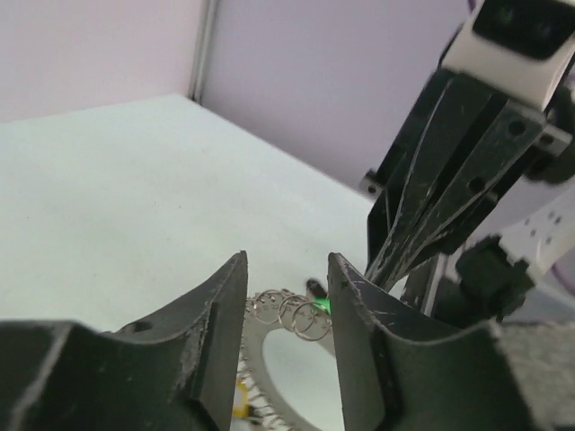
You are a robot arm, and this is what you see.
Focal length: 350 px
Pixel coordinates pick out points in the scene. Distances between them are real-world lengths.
* **distance the point at [469, 259] to the point at [84, 163]:** 24 inches
* **the point at [16, 274] camera depth:** 15 inches
* **farther one between the point at [469, 259] and the point at [531, 83]:** The point at [469, 259]
* **further back: the point at [4, 294] or the point at [84, 163]:** The point at [84, 163]
* **sensor-to-point at [331, 105] distance:** 32 inches
* **sensor-to-point at [86, 169] distance:** 22 inches
* **distance between the point at [4, 294] and the point at [331, 105]:** 27 inches
